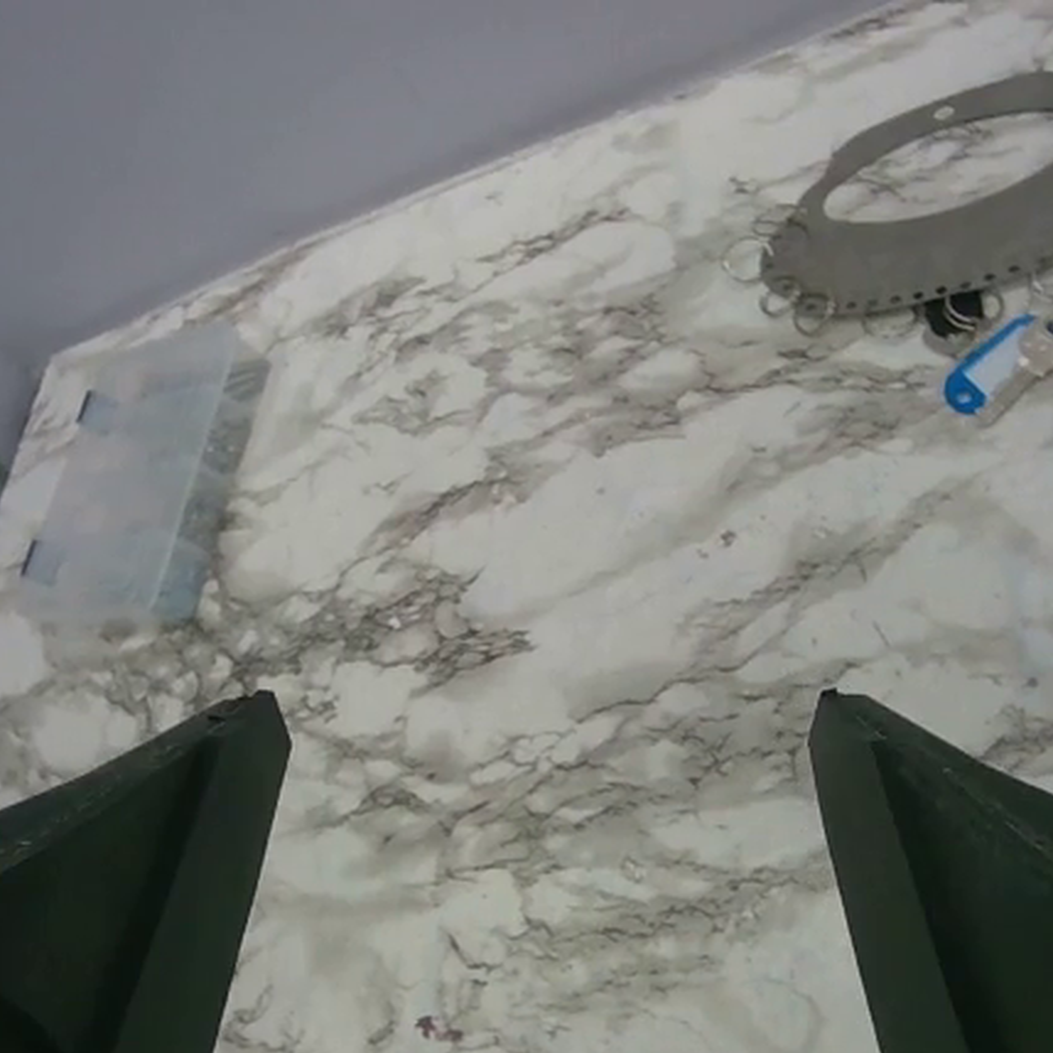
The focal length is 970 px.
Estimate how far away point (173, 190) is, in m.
0.671
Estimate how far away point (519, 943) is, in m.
0.398
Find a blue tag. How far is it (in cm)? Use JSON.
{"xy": [990, 362], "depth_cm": 38.4}
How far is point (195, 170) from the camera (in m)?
0.652
